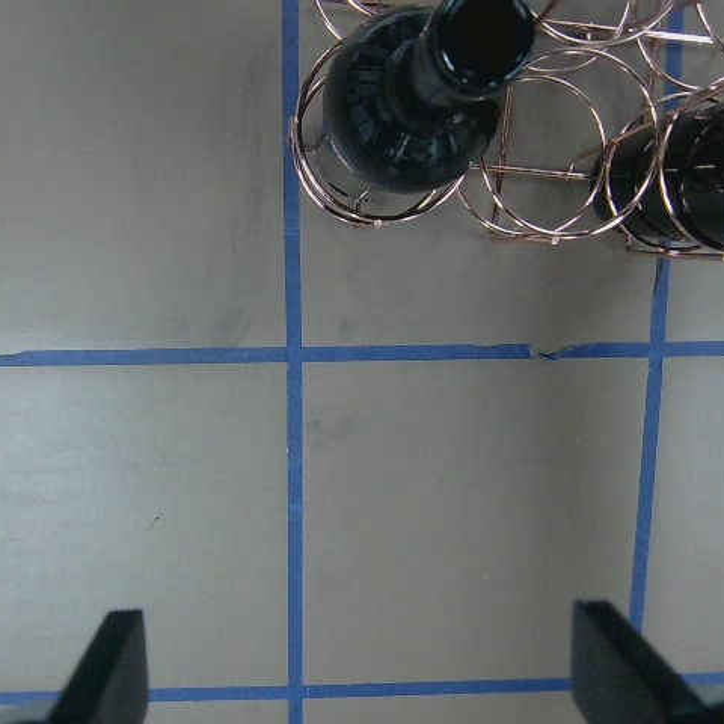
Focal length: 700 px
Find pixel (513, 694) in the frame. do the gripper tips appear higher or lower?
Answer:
higher
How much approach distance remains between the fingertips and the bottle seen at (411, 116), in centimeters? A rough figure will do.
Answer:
10 centimeters
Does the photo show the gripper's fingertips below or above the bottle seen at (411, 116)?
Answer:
below
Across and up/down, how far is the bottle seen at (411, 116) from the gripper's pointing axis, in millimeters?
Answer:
27 millimeters right, 137 millimeters up
